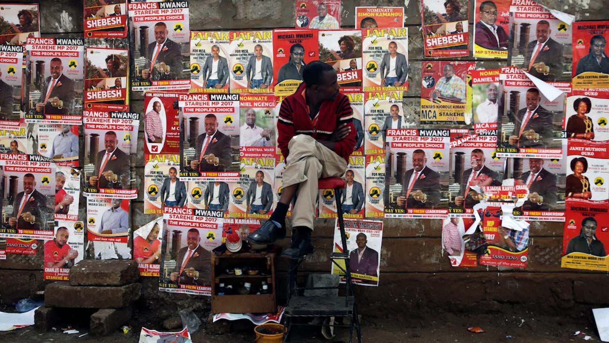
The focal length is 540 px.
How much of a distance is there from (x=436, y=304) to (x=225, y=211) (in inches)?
76.8

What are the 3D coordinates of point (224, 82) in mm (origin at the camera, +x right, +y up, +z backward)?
(-681, 759, -4617)

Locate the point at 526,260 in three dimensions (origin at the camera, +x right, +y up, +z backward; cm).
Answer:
(183, -73, -447)

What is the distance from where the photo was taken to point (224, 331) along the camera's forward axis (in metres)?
4.41

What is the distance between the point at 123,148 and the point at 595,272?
4108 mm

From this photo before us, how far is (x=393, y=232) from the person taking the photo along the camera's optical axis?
15.0 ft

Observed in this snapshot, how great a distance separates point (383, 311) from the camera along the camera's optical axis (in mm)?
4609

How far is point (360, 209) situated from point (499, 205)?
1133 millimetres

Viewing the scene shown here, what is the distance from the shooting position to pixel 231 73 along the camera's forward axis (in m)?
4.61

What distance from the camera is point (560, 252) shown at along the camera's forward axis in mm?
4461

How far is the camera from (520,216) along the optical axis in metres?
4.45

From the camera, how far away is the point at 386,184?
14.9ft

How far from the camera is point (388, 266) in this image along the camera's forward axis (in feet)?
15.1

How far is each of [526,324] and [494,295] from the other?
0.34m

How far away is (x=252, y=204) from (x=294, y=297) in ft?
3.23

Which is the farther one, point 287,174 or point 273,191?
point 273,191

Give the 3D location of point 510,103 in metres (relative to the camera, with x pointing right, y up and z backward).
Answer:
(1.67, 0.55, -4.41)

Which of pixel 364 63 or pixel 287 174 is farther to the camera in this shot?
pixel 364 63

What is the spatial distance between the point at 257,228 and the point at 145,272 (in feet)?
3.55

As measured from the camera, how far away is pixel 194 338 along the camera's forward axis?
4410 millimetres

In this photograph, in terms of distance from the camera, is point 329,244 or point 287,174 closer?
point 287,174
